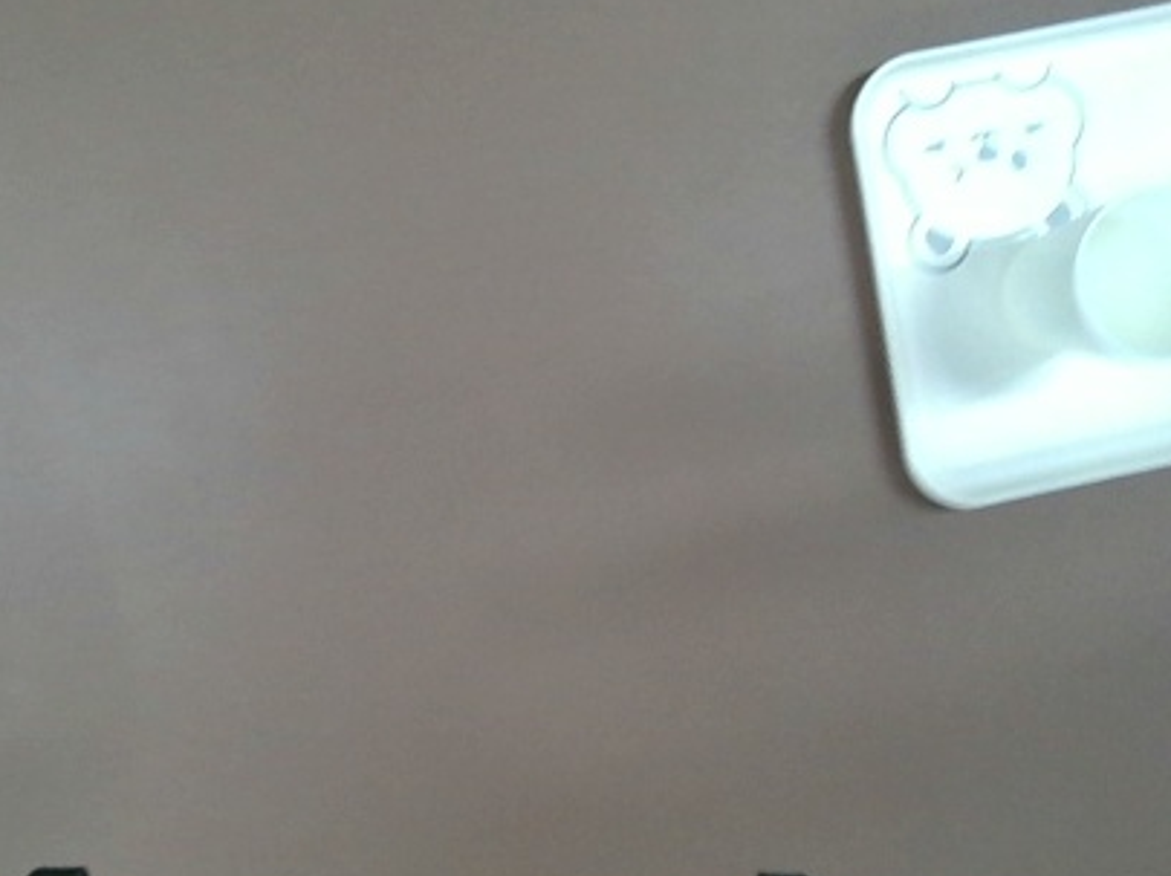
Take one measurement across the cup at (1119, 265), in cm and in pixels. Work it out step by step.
Actual span ≈ 7.1 cm
Edges: (1096, 212), (1161, 357)
Span in pixels = √((1161 − 1096)² + (357 − 212)²) = 159 px
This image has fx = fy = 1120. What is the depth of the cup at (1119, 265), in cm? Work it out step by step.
Depth = focal length × actual span / span in pixels = 1120 × 7.1 / 159 = 50.0 cm
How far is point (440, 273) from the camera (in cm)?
54.0
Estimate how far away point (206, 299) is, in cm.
53.4
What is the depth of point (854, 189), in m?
0.549
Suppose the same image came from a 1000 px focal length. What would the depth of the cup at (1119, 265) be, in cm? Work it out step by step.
Depth = focal length × actual span / span in pixels = 1000 × 7.1 / 159 = 44.7 cm
